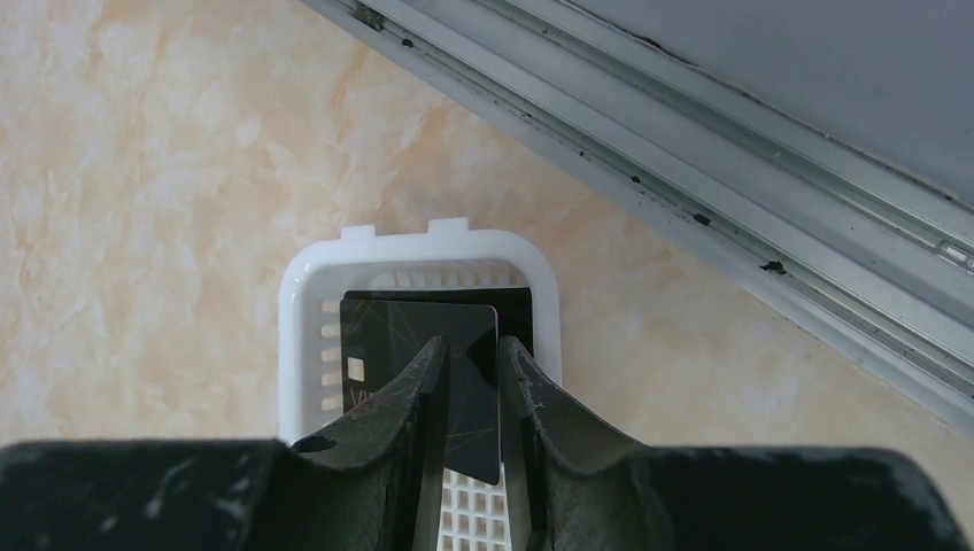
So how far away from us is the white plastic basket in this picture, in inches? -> 6.3
